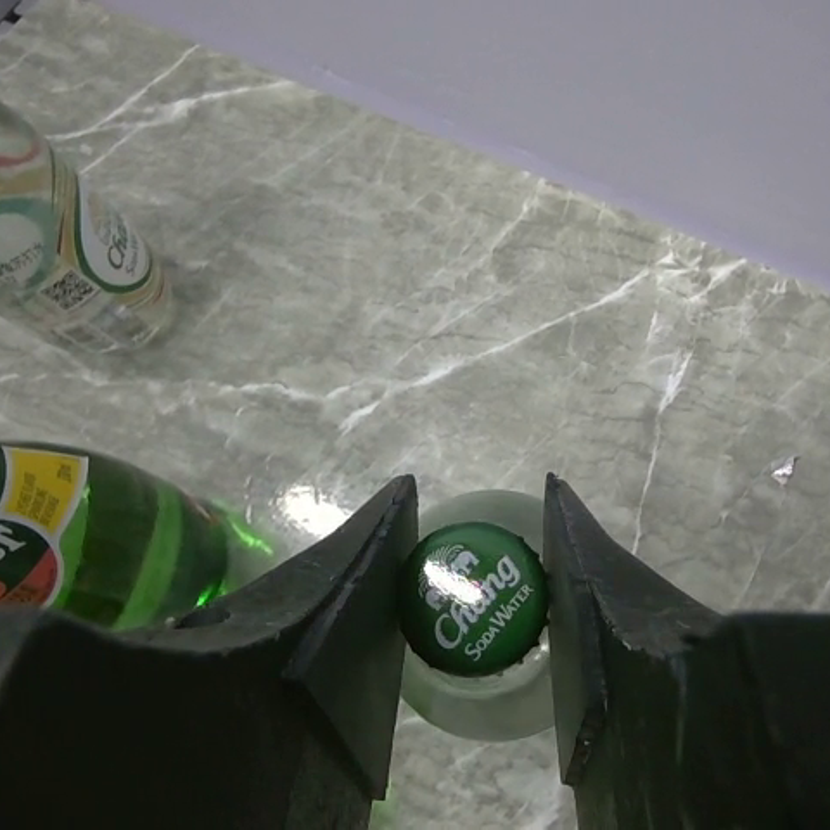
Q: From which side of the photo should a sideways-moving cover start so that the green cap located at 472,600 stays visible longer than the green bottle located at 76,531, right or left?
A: Left
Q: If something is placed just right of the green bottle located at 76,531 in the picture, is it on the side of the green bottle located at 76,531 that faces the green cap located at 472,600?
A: Yes
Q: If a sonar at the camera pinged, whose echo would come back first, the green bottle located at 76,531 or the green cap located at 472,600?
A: The green cap
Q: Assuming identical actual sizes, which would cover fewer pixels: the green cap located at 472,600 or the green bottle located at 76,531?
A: The green bottle
